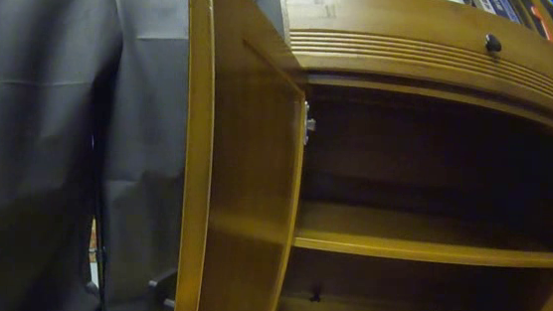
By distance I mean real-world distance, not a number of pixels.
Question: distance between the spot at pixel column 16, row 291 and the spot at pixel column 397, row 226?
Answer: ~68.3 centimeters

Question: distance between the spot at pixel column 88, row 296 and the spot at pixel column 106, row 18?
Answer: ~74.0 centimeters

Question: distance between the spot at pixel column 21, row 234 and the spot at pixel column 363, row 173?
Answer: ~65.5 centimeters

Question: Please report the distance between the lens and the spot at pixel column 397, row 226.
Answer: ~47.9 centimeters

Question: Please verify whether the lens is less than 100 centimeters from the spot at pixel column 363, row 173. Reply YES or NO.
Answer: YES

